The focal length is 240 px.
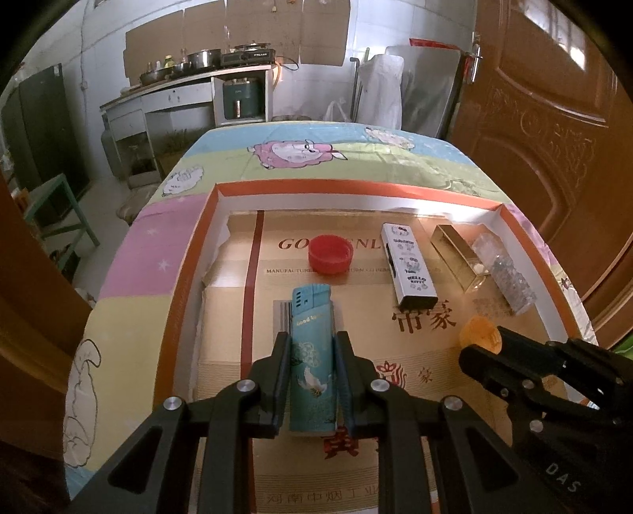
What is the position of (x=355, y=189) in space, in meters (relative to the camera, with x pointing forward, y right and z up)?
(0.196, 0.035, 0.074)

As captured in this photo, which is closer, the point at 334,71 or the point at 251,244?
the point at 251,244

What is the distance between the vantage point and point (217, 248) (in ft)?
0.568

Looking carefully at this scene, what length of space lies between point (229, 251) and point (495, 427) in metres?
0.223

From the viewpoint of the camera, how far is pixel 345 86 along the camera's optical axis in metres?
1.414

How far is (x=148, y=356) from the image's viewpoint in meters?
0.118

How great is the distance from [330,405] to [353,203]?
0.539 ft

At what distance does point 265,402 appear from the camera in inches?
2.87

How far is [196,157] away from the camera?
29.6cm

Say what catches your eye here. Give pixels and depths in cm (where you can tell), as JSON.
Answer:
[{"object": "wooden door", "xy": [554, 138]}, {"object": "teal lighter", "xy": [313, 316], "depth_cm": 12.5}]

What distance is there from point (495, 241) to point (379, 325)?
0.486 feet

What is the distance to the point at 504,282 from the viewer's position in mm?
158

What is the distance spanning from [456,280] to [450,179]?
8.36 inches

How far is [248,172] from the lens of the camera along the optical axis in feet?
0.853

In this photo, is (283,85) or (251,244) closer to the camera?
(251,244)

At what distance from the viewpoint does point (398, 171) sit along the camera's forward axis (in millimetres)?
284

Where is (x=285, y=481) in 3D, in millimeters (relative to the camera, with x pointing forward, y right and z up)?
(86, -14, -100)

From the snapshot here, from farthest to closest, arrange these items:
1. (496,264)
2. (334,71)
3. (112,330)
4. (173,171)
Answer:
(334,71), (173,171), (496,264), (112,330)
